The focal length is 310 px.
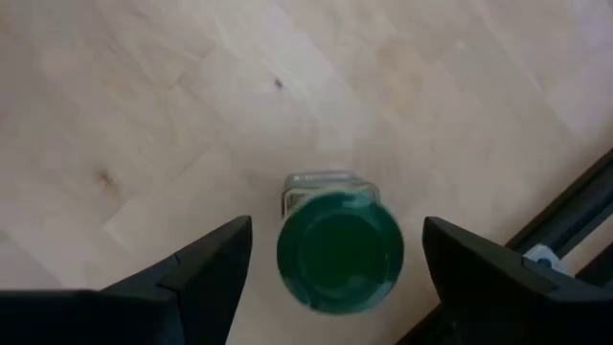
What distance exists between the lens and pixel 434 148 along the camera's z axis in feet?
0.700

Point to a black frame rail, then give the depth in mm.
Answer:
(575, 216), 206 mm

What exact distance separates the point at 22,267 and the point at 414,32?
308mm

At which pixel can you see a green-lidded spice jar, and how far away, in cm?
[341, 251], 10.0 cm

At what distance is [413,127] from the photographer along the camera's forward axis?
0.212m

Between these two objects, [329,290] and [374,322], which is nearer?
[329,290]

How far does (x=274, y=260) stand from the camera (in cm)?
21.5

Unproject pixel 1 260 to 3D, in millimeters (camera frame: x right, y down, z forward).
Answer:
(-206, 58, 208)

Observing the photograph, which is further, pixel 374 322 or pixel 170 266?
pixel 374 322

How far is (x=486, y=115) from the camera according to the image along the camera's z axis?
21.3cm

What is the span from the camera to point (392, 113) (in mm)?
211

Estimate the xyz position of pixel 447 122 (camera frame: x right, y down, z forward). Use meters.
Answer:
(0.096, -0.035, 0.213)

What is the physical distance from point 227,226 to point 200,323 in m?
0.032

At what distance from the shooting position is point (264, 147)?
20.9 cm

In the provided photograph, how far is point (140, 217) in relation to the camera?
8.24 inches

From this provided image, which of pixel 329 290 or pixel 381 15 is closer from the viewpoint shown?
pixel 329 290

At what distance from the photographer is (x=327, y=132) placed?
210 millimetres

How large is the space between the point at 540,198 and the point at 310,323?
18.5 cm

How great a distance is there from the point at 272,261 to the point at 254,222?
3.0 cm
